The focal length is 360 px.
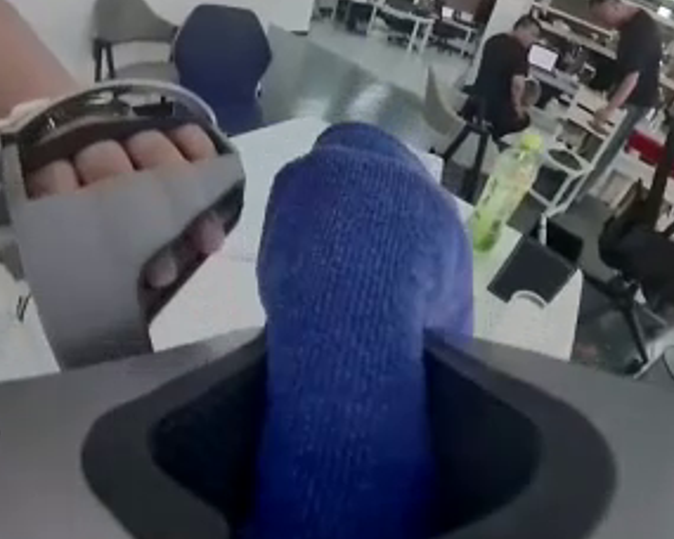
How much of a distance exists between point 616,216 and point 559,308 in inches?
52.00

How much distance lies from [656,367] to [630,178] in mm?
2058

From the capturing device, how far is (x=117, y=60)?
58.95 inches

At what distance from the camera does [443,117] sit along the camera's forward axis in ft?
4.767

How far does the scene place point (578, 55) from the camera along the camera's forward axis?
2.394 m

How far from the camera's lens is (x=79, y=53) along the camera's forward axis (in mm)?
1362

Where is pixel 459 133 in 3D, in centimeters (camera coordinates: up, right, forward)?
(58.6, 55.7, 145.3)

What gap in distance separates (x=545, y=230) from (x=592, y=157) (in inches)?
93.68

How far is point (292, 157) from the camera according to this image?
2.184 feet

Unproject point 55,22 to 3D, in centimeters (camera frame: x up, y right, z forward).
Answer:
(105.6, -138.6, 116.3)

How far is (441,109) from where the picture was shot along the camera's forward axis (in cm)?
144.6

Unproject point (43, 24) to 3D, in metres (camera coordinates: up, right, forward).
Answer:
(1.027, -1.428, 1.134)

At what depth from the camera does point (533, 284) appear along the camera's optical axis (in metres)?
0.483

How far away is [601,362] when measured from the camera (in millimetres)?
1415

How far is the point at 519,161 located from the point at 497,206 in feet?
0.265

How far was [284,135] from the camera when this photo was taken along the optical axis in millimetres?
721
